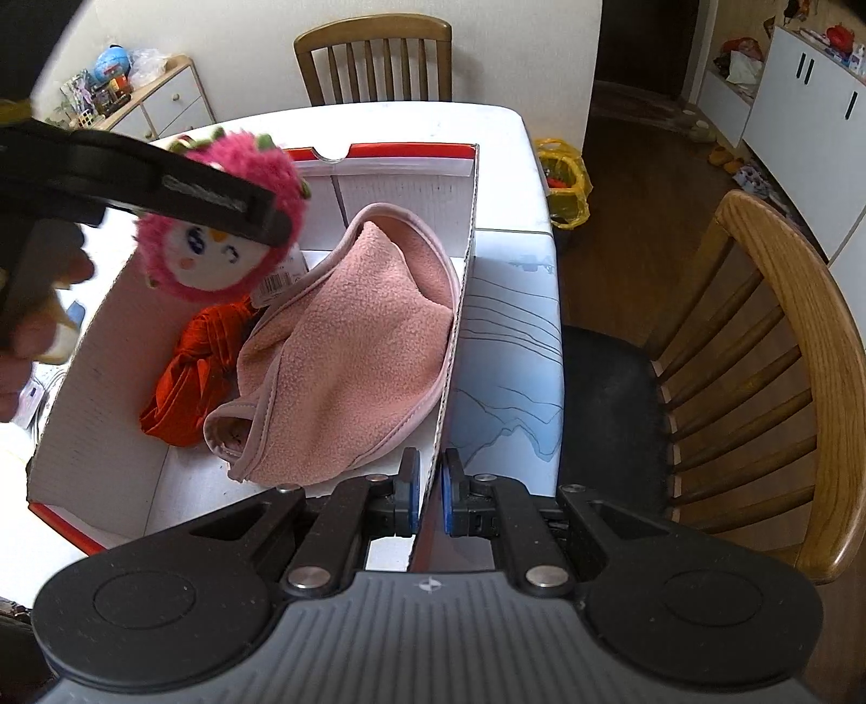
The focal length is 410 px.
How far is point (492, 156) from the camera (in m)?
0.395
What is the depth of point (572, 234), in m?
1.333
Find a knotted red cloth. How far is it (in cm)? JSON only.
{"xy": [194, 384], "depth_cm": 23.4}
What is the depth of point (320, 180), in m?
0.261
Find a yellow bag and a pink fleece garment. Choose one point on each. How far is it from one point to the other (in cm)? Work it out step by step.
Yellow bag: pixel (563, 164), depth ≈ 113.5 cm
Pink fleece garment: pixel (341, 370), depth ≈ 20.2 cm
Difference across the image ≈ 78.2 cm
Depth difference = 113.5 − 20.2 = 93.3 cm
Total distance = √(difference across the image² + depth difference²) = √(78.2² + 93.3²) = 121.7 cm
